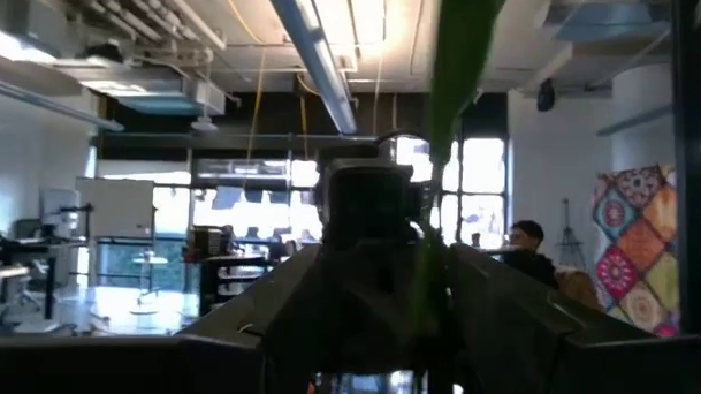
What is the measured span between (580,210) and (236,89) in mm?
4623

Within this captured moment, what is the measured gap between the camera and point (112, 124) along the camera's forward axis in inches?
188.16

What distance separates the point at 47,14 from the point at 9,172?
183.3 cm

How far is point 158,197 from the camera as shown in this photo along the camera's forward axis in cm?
477.2

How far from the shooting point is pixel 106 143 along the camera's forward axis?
4886 mm

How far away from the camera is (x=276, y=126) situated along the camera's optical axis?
15.844 ft

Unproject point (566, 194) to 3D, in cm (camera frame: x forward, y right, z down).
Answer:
(461.3, 269.6, -3.5)

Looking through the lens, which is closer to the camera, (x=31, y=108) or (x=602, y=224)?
(x=602, y=224)

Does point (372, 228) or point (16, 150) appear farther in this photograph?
point (16, 150)

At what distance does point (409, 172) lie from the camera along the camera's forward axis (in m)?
0.23

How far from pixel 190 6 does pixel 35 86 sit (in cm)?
219.1

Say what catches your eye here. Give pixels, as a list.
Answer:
- blurred green stem (441,159)

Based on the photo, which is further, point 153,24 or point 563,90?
point 563,90

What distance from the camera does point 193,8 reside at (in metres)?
3.31

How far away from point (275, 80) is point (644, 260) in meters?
4.17

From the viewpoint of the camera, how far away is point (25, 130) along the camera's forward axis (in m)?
4.04

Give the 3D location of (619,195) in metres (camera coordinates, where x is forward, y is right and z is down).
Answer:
(3.014, 2.201, -0.014)

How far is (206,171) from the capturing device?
4806 mm
